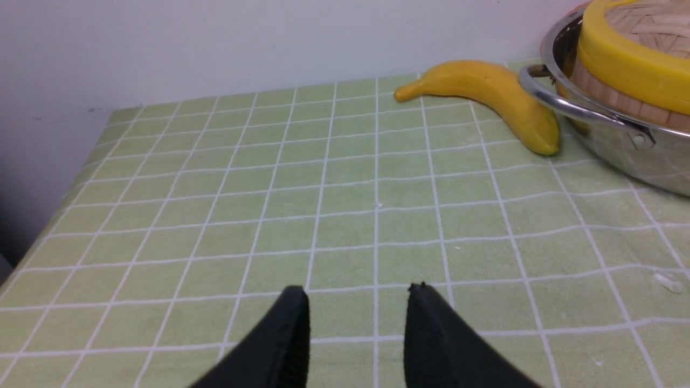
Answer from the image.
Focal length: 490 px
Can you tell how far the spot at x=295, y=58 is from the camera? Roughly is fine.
~54 centimeters.
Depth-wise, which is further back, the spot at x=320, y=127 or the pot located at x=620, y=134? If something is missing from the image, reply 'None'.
The spot at x=320, y=127.
